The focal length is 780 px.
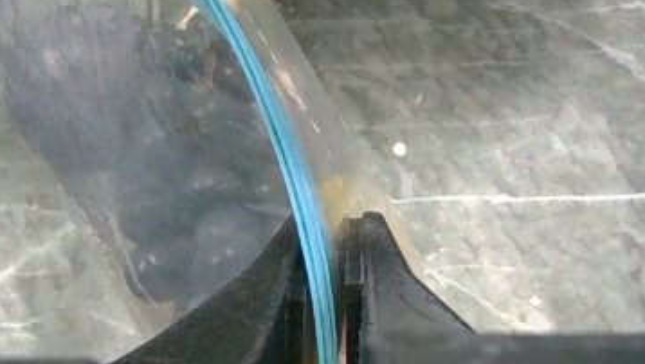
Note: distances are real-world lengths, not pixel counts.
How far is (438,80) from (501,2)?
2.28 inches

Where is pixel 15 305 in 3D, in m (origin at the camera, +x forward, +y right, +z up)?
(0.393, -0.148, -0.059)

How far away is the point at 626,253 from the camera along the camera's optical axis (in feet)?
1.161

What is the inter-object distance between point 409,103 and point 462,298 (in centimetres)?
10.3

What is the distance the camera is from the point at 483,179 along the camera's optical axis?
0.378 m

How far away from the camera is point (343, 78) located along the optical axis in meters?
0.411

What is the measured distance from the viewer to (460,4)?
1.366 ft

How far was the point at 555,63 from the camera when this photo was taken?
39.5 cm

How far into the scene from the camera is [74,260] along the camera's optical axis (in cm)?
39.6

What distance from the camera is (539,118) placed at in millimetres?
385

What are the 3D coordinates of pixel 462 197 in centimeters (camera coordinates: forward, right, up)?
(37.6, 6.8, -0.7)

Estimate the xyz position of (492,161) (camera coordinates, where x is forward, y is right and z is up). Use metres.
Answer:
(0.381, 0.084, 0.011)

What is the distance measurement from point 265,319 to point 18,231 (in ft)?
1.138

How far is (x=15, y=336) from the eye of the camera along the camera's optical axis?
0.387 meters

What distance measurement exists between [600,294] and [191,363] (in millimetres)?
303

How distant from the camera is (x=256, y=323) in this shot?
9.3 cm
